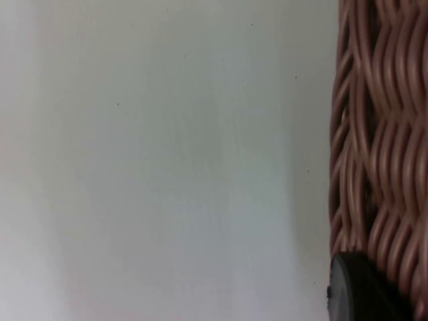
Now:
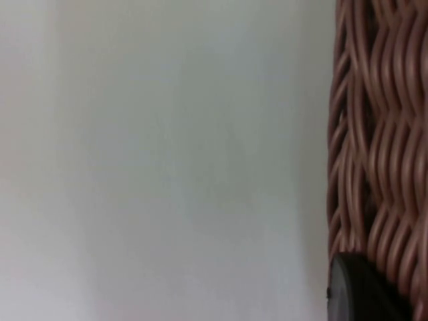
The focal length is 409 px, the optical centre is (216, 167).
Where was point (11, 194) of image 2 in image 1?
out of view
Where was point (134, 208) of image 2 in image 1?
[79, 136]
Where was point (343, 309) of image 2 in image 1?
on the gripper
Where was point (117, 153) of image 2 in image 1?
[55, 75]
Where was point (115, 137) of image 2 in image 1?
[51, 57]
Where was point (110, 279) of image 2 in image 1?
[58, 211]
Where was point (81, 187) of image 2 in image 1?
[17, 114]
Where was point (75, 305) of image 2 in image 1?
[21, 239]
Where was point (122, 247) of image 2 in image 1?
[68, 178]
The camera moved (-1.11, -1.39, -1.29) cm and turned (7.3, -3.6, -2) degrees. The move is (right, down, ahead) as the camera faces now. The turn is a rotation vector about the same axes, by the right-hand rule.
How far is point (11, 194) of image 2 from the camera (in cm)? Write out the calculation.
In image 1: out of view, so can't triangulate
Depth by eye: about 21.7 cm
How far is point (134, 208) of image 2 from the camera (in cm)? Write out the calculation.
In image 1: (79, 136)
Lens distortion: small
With the camera's turn undone = (79, 136) rotated by (-7.3, 3.6, 2) degrees = (108, 184)
Shift in x = 108 - 134 = -26 px
Pixels from centre = 108 - 216 = -108 px
Depth = (focal length * move right - pixels from centre * move ahead) / shift = (409 * (-1.11) - (-108) * (-1.29)) / (-26) = (-453.99 - 139.32) / (-26) = -593.31 / (-26) = 22.8 cm
